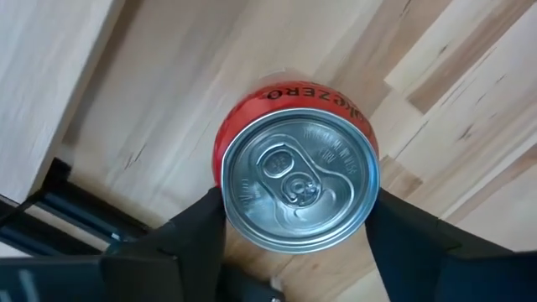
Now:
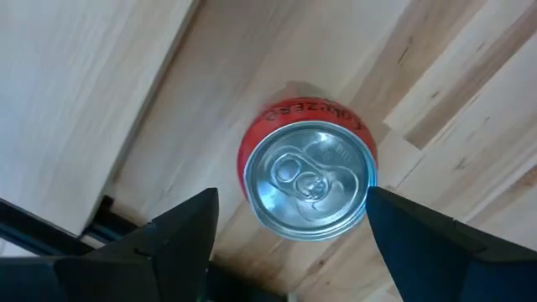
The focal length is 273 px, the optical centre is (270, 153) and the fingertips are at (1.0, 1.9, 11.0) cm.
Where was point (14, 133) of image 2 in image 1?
out of view
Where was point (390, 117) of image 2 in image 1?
[393, 74]
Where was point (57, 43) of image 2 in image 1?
out of view
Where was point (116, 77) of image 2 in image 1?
out of view
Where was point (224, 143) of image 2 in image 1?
[200, 103]
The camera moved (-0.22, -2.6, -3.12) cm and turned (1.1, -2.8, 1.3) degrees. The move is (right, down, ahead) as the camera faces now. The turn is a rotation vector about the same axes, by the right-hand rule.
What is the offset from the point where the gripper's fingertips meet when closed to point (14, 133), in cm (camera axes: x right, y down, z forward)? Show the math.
Match in image 1: out of view, so can't triangulate
Estimated depth ≈ 19.5 cm
Right of the camera ≈ -18.5 cm
Down from the camera ≈ -1.4 cm
From the fingertips = (right, down, depth) - fingertips = (-18.5, -1.4, 19.5) - (1.0, 1.9, 11.0) = (-19.5, -3.3, 8.5) cm
Would closing now pinch that exact spot? no
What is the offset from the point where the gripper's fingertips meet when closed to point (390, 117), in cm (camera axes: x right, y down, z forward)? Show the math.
Match in image 1: (393, 74)
Lens distortion: small
Without the rotation = (393, 74) rotated by (-1.1, 2.8, -1.3) degrees = (407, 75)
Disparity in y = 75 - 117 = -42 px
Pixels from centre = 75 - 153 = -78 px
Depth = (focal length * move down - pixels from centre * move ahead) / disparity = (273 * (-2.6) - (-78) * (-3.12)) / (-42) = (-709.8 - 243.36) / (-42) = -953.16 / (-42) = 22.7 cm
Right of the camera = (x - centre x) * depth / focal length = (390 - 270) * 22.7 / 273 = 10.0 cm
Down from the camera = (y - centre y) * depth / focal length = (117 - 153) * 22.7 / 273 = -3.0 cm
From the fingertips = (right, down, depth) - fingertips = (10.0, -3.0, 22.7) - (1.0, 1.9, 11.0) = (9.0, -4.9, 11.7) cm
Would closing now pinch that exact spot? no
